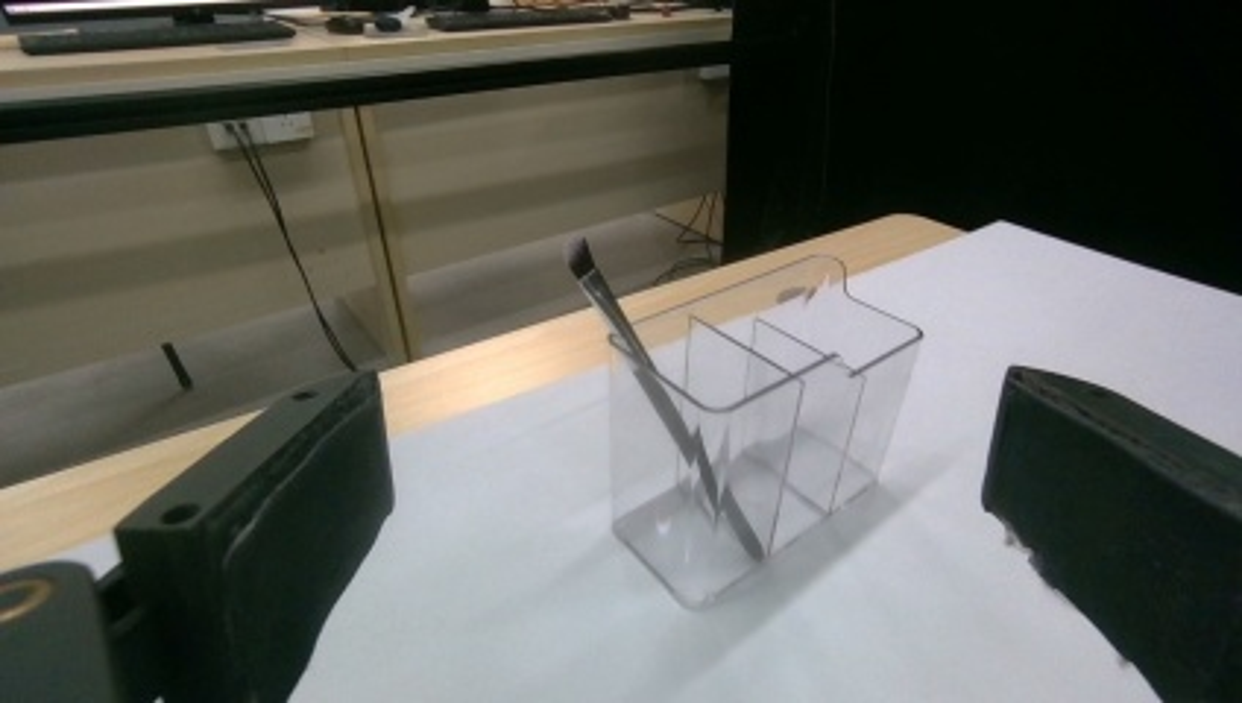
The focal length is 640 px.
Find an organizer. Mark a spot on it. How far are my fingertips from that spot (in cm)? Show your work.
Where the fingertips would meet: pixel (676, 393), depth ~ 11.4 cm
Organizer: pixel (748, 429), depth ~ 21.1 cm
Ahead = object depth - fingertip depth = 21.1 - 11.4 = 9.7 cm
Right of the fingertips ~ 3.2 cm
Down from the fingertips ~ 1.8 cm
Distance = sqrt(ahead**2 + right**2 + down**2) = sqrt(9.7**2 + 3.2**2 + 1.8**2) = 10.4 cm
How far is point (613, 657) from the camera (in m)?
0.234
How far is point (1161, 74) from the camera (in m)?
0.843
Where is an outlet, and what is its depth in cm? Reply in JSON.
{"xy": [273, 133], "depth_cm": 114.2}
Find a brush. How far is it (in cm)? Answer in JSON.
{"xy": [593, 285], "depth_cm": 22.2}
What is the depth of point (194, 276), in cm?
117.8
